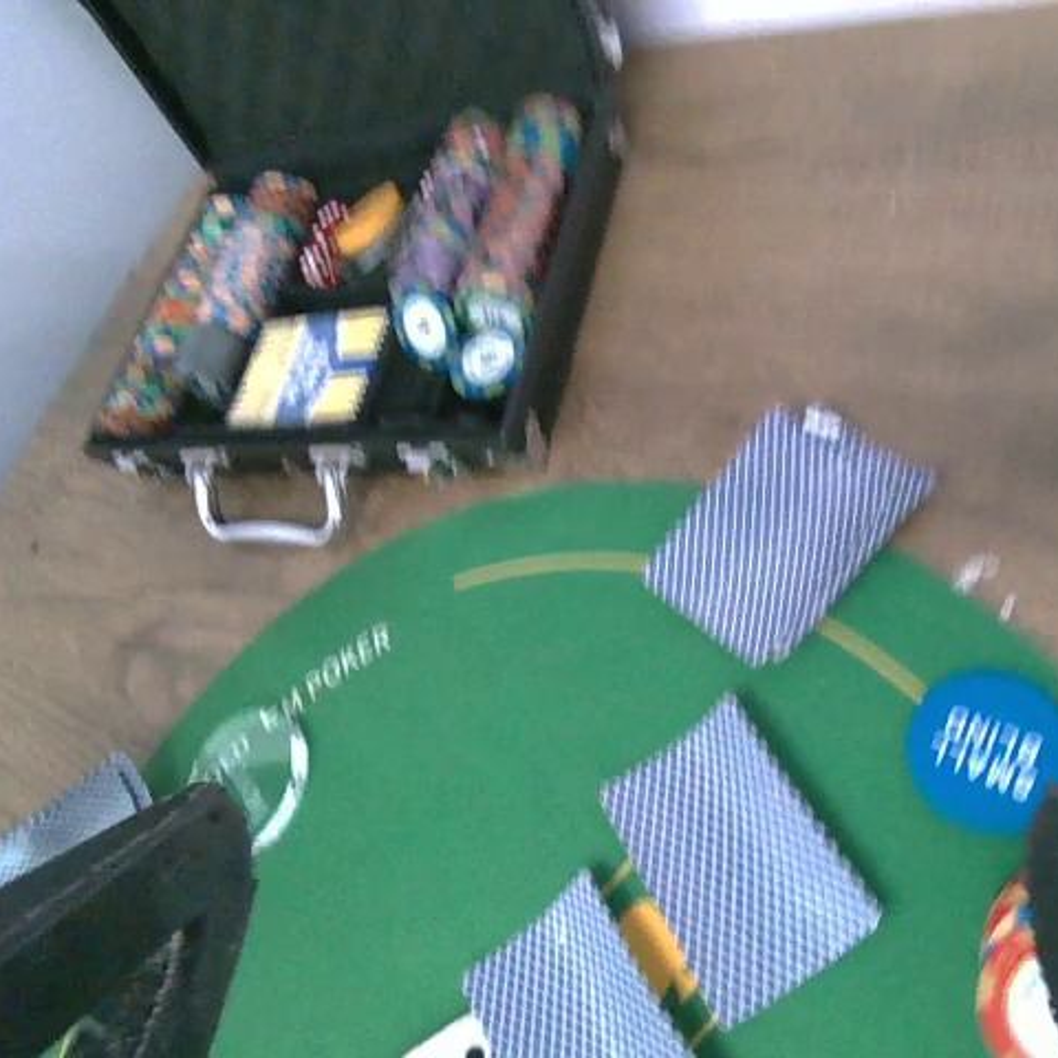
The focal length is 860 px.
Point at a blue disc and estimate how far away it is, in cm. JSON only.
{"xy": [992, 750], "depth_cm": 26.3}
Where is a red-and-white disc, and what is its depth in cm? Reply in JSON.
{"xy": [1017, 984], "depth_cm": 20.9}
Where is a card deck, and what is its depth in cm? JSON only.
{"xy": [311, 364], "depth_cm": 45.3}
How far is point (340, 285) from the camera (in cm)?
48.9
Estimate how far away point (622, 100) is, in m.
0.479
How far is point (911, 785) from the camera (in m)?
0.272
